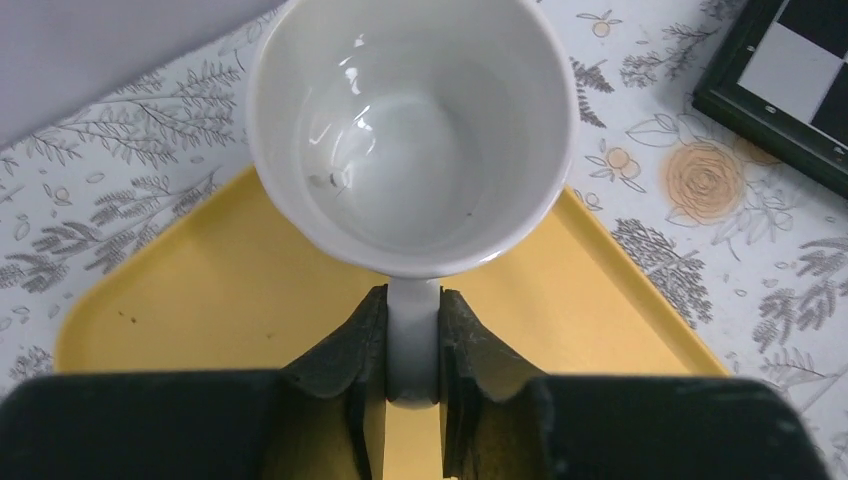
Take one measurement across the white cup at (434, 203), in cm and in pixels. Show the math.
True size ≈ 6.7 cm
Endpoints: (273, 203), (554, 203)
Size in pixels = 554 - 273 = 281 px
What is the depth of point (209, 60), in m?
0.205
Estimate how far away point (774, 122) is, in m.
0.193
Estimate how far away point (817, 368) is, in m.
0.200
